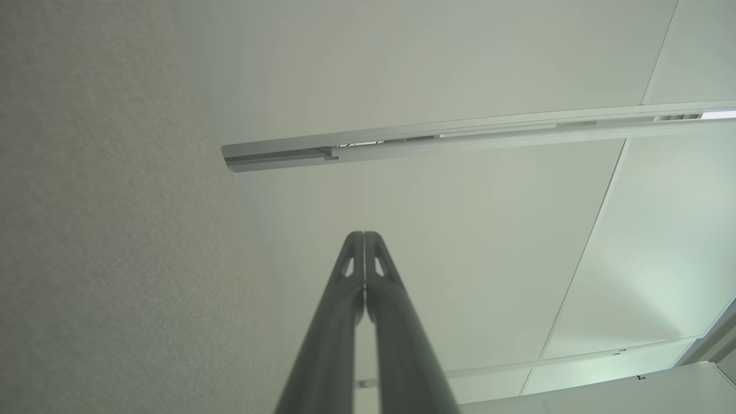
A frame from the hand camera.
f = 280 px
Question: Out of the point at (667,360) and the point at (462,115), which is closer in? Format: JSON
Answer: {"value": "point at (462,115)"}

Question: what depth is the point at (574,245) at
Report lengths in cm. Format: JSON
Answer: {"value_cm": 89.4}

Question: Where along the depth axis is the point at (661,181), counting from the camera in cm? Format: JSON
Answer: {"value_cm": 79.6}

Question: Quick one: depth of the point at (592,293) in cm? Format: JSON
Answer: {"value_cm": 101.5}

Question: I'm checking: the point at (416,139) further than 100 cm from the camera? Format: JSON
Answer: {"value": false}

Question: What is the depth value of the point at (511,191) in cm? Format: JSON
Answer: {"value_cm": 77.6}

